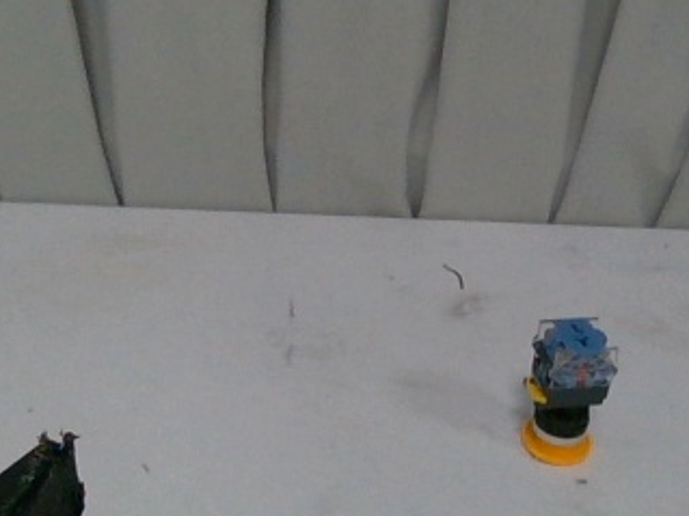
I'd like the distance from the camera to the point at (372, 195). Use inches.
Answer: 27.2 in.
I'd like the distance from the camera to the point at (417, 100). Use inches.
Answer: 25.2 in.
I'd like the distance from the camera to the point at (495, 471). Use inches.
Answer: 18.2 in.
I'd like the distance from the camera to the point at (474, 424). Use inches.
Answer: 19.4 in.
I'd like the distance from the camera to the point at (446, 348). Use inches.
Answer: 21.9 in.
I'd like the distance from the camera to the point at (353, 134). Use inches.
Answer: 25.8 in.
